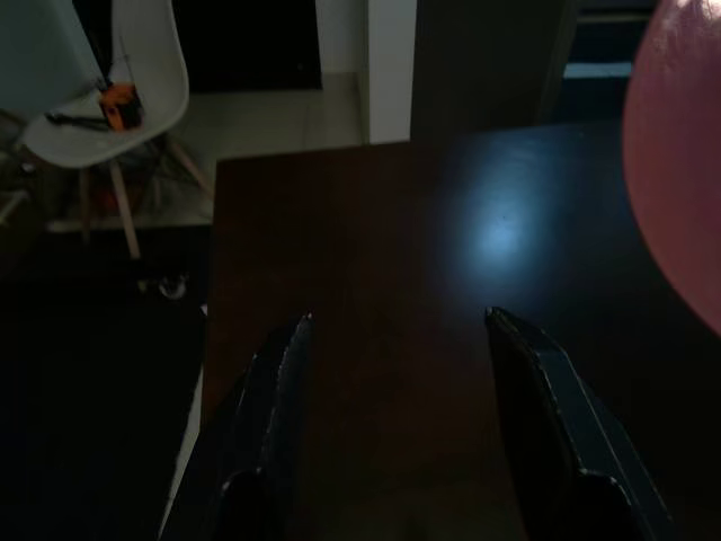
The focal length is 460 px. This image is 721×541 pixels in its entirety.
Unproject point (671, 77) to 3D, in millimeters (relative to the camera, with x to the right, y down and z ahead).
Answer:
(134, -84, 199)

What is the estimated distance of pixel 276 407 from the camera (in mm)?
76

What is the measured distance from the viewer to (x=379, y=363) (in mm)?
262

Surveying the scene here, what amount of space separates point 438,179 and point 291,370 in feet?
1.121

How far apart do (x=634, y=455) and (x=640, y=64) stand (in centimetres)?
19.2

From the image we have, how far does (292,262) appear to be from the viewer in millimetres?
330

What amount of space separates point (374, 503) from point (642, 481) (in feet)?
0.534

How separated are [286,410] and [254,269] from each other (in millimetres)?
255

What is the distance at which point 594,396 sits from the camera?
0.076 metres

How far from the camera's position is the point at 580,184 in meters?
0.395

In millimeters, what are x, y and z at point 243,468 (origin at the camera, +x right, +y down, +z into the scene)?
(-17, 28, 66)

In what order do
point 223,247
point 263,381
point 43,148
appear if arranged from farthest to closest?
point 43,148
point 223,247
point 263,381

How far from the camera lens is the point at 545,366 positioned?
80mm

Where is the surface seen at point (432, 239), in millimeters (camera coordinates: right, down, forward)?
(51, -24, 345)

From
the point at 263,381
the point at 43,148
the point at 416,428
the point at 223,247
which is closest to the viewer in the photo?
the point at 263,381

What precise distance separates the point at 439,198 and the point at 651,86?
0.197 metres

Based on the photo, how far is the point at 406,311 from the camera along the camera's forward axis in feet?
0.960

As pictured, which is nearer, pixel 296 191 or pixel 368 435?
pixel 368 435

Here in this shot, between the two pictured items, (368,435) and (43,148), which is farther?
(43,148)

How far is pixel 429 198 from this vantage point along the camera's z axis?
0.384 metres

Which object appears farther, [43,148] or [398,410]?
[43,148]

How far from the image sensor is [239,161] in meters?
0.428
